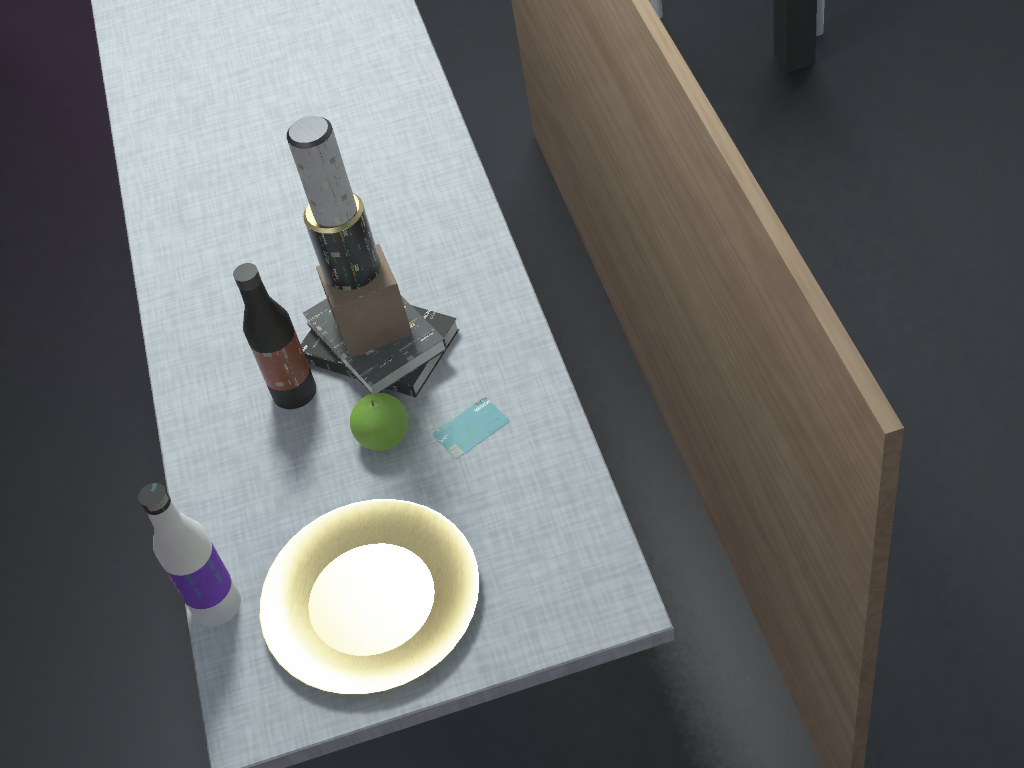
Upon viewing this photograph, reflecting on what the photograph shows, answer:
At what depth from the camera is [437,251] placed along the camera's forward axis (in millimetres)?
2028

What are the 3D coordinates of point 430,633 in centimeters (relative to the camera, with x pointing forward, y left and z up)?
(163.4, 9.2, -28.3)

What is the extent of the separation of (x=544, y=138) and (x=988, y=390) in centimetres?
106.3

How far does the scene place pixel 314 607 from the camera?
66.27 inches

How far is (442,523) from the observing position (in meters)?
1.717

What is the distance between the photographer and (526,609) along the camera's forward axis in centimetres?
164.7

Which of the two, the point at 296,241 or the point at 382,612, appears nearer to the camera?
the point at 382,612

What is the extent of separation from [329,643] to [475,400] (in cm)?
37.7

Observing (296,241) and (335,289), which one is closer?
(335,289)

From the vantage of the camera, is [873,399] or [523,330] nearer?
[873,399]

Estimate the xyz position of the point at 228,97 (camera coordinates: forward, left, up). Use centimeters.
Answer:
(231.2, 45.5, 46.0)

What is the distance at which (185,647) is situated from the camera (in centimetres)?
250.0

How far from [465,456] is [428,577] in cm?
17.9

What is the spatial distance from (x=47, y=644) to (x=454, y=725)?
2.500 feet

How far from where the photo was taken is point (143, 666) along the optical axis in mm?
2488

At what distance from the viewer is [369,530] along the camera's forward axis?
1.734 meters

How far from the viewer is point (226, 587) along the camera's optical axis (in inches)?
65.47

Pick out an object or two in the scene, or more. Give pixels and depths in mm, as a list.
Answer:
- can (321, 171): 1642 mm
